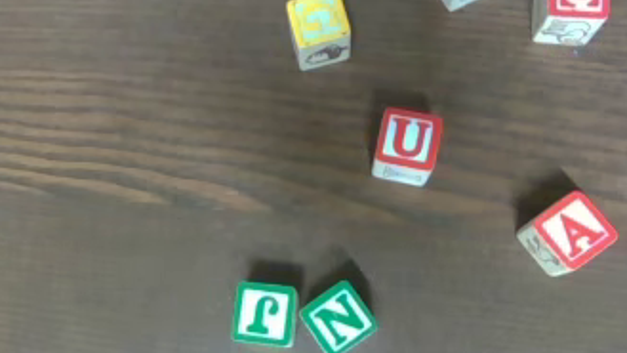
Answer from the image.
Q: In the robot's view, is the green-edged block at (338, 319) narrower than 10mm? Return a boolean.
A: False
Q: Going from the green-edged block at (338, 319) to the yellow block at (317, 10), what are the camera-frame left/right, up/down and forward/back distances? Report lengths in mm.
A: 6mm to the left, then 166mm up, then 35mm forward.
